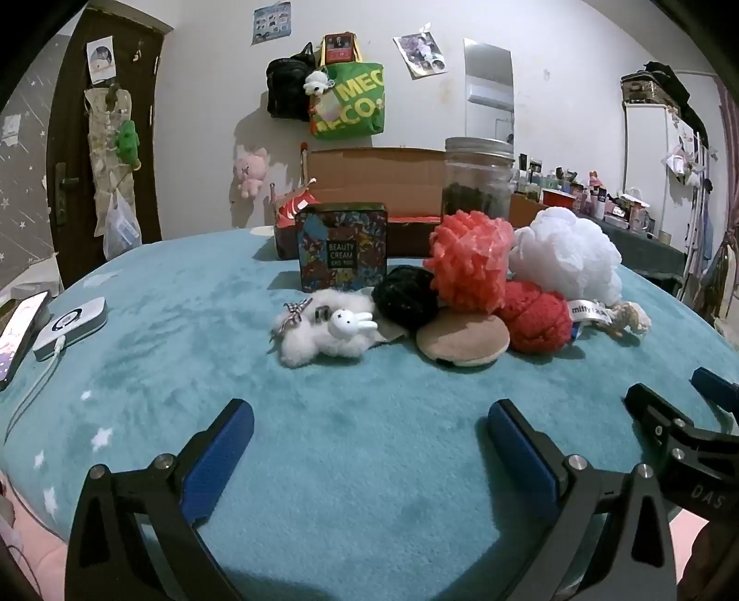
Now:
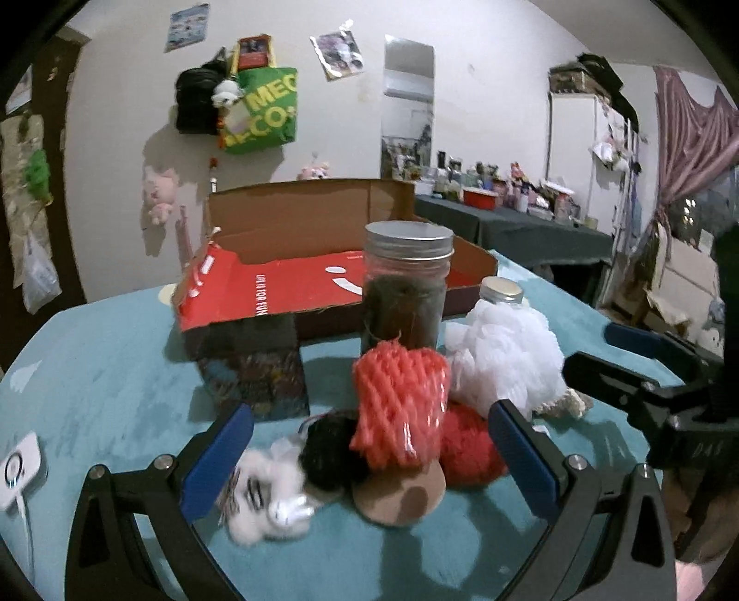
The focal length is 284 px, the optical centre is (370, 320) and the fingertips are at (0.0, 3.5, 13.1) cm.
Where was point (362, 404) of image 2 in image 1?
[437, 240]
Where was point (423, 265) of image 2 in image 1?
[491, 161]
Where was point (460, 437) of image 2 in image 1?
[523, 297]
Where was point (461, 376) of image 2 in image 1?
[523, 245]
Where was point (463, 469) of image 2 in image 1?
[526, 326]
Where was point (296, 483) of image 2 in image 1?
[366, 306]
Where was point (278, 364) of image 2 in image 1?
[367, 226]
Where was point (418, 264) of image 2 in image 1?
[486, 159]
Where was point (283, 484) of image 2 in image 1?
[352, 306]
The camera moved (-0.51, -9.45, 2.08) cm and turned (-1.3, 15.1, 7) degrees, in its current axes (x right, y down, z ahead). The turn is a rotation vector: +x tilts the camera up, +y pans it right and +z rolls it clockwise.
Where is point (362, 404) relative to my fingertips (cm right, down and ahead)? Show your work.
Match in image 1: (437, 240)
Lens distortion: small
With the camera's turn undone = (437, 240) rotated by (1.3, -15.1, -7) degrees = (351, 232)
Disparity in y = 232 - 404 = -172 px
Pixels from centre = 232 - 320 = -88 px
Depth = (focal length · move down - pixels from centre · move ahead) / disparity = (284 · (-9.45) - (-88) · 2.08) / (-172) = (-2683.8 - (-183.04)) / (-172) = -2500.76 / (-172) = 14.5 cm
Right of the camera = (x - centre x) · depth / focal length = (362 - 370) · 14.5 / 284 = -0.4 cm
Down from the camera = (y - centre y) · depth / focal length = (404 - 320) · 14.5 / 284 = 4.3 cm
Offset = (right, down, depth) - fingertips = (-0.4, 4.3, 14.5) - (0.0, 3.5, 13.1) = (-0.4, 0.8, 1.4) cm
Between the fingers? maybe
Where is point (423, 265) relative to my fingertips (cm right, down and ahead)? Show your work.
Match in image 1: (491, 161)
Lens distortion: too large to triangulate
Depth ≈ 15.8 cm
Right of the camera ≈ 3.1 cm
Down from the camera ≈ -3.2 cm
Offset = (right, down, depth) - fingertips = (3.1, -3.2, 15.8) - (0.0, 3.5, 13.1) = (3.1, -6.7, 2.7) cm
Between the fingers? no
